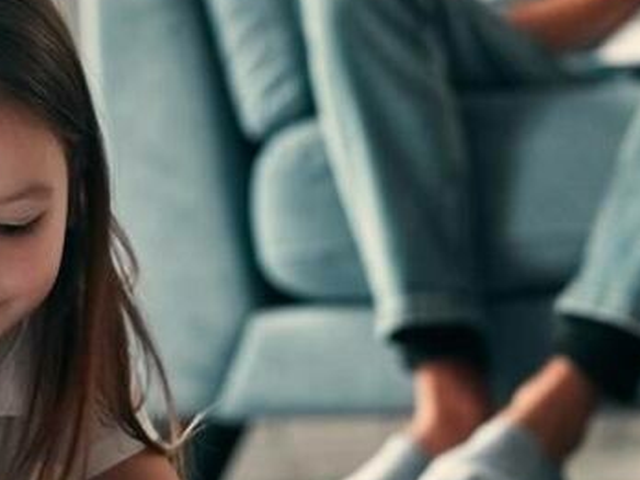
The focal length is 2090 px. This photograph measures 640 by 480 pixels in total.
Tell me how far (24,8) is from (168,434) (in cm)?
47

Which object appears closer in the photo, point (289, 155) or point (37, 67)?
point (37, 67)

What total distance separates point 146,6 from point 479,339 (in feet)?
1.77

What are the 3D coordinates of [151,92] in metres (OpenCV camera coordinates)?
(-0.18, -0.16, 2.23)

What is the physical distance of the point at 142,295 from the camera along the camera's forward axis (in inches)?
92.1

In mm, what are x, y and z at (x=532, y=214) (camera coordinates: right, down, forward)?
(201, -25, 2003)

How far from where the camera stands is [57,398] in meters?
1.18

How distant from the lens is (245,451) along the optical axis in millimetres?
3605

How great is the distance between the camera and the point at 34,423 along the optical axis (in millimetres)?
1181

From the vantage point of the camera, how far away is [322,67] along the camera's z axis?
200cm

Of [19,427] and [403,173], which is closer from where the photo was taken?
[19,427]

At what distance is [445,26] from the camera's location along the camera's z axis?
205 centimetres

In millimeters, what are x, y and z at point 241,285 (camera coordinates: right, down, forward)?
(-81, 47, 2169)

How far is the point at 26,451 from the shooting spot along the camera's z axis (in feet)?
3.88

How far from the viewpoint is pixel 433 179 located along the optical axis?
196 centimetres

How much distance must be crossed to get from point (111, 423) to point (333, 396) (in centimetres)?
89

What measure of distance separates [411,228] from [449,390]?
0.16m

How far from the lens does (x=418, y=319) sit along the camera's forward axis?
1931mm

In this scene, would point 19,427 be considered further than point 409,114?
No

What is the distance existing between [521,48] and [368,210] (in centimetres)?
28

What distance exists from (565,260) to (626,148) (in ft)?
0.51
